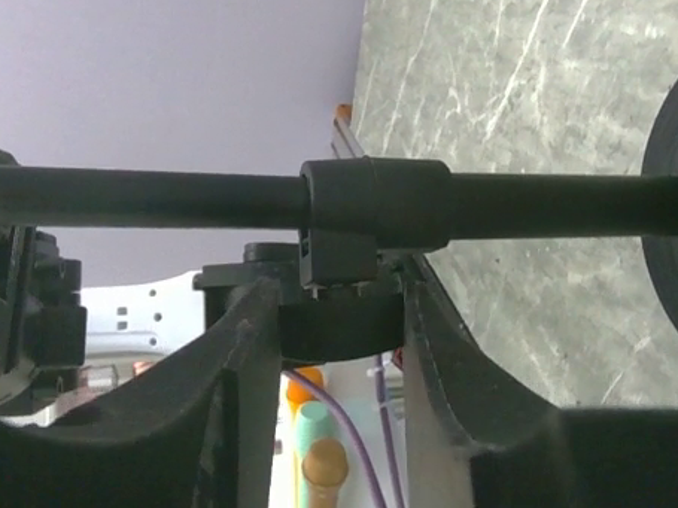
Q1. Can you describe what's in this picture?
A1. A black horizontal bar with a thick collar crosses the view in front of dark gripper parts, with a mottled grey surface, a pale lilac area, a purple cable and some orange, teal and brown rounded objects behind it.

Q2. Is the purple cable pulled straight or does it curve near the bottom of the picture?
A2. It curves as it runs down toward the bottom edge.

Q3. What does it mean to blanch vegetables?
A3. Boil briefly, then chill in ice water.

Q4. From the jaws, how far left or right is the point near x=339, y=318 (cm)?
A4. 0.1cm to the left, approximately.

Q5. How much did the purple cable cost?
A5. I can't tell the cable's price from a photo.

